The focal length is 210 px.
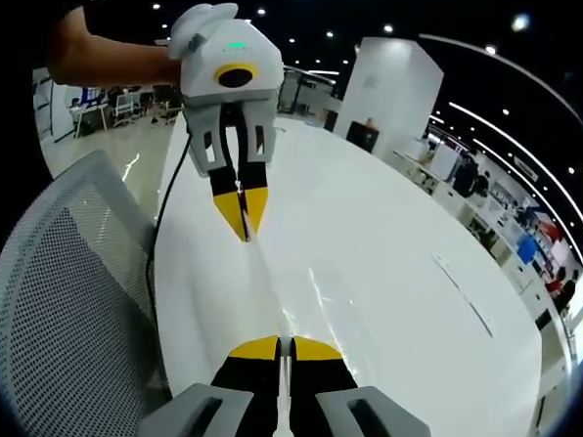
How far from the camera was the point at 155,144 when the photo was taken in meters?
2.555

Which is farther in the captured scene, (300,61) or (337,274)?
(300,61)

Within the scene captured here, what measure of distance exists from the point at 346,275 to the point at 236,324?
0.621 feet

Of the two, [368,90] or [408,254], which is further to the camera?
[368,90]

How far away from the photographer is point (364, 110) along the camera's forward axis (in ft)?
7.652

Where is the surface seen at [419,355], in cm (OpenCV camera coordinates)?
(19.2, 19.4, 21.3)

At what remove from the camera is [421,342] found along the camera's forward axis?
0.232 metres

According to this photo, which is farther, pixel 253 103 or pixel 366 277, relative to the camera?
pixel 366 277

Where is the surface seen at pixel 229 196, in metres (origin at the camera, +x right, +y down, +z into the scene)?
(-0.054, -0.019, 0.175)

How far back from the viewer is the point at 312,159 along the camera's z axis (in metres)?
0.774

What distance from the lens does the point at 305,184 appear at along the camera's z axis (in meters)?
0.560

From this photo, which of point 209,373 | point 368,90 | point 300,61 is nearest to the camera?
point 209,373

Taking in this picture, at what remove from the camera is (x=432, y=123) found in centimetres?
367.9

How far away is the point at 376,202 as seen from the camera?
60.7cm

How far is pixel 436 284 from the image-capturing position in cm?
35.8

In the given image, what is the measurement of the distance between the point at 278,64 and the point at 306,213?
0.334 m

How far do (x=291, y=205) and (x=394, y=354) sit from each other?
0.343m

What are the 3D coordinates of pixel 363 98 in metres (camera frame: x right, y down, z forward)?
(0.952, -1.605, 2.298)

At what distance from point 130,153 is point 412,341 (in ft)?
10.647

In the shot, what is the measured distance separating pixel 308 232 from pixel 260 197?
0.214m

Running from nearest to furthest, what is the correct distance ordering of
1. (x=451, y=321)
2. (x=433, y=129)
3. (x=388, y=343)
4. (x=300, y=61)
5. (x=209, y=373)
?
(x=209, y=373) → (x=388, y=343) → (x=451, y=321) → (x=433, y=129) → (x=300, y=61)

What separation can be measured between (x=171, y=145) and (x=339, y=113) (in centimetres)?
254.4

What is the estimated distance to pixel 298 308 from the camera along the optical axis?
244mm
